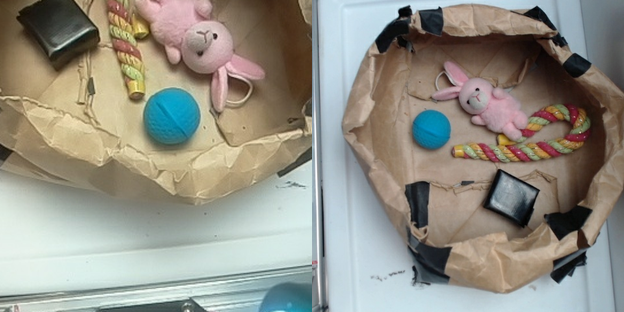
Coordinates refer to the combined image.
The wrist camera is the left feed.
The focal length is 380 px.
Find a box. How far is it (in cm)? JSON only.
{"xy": [58, 25], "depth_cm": 27.3}
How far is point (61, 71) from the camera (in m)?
0.295
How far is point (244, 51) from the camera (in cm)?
29.0
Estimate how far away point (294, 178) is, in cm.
28.5
